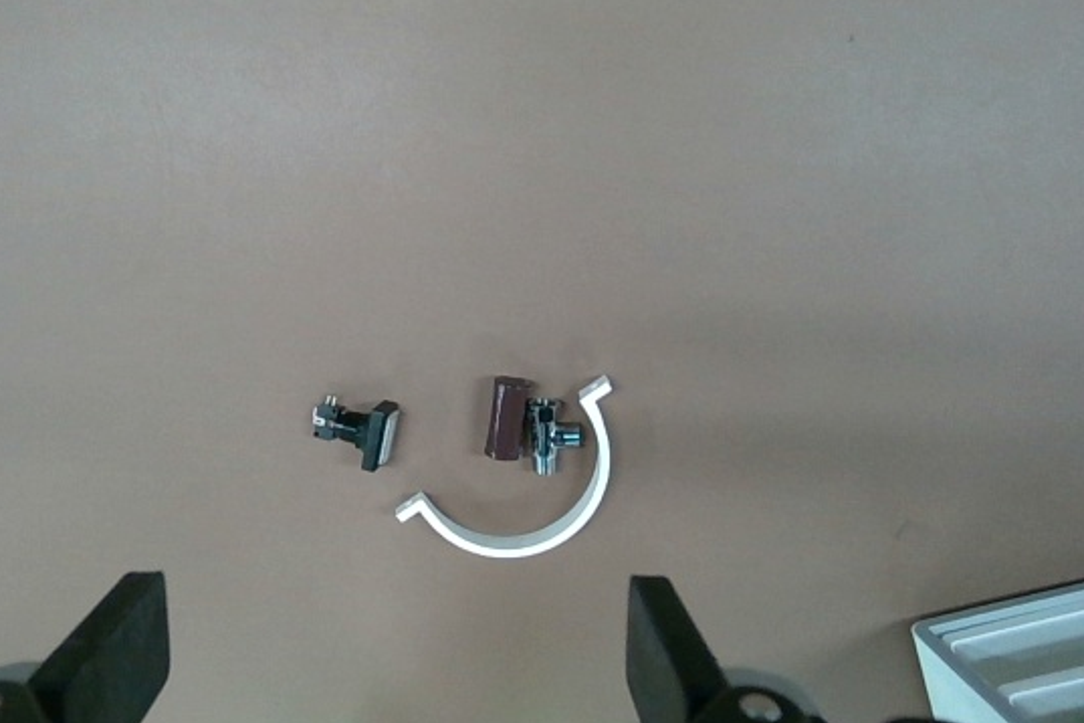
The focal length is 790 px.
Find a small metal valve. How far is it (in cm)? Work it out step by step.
Location: (370, 431)
Edges: (314, 431), (394, 437)
Size in the image = sqrt((394 - 314)**2 + (437 - 431)**2) = 80 px
True size ~ 6.5 cm
Depth = focal length * true size / size in the image = 790 * 6.5 / 80 = 64.2 cm
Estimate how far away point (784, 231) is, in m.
0.587
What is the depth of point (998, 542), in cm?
61.8
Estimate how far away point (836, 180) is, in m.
0.578
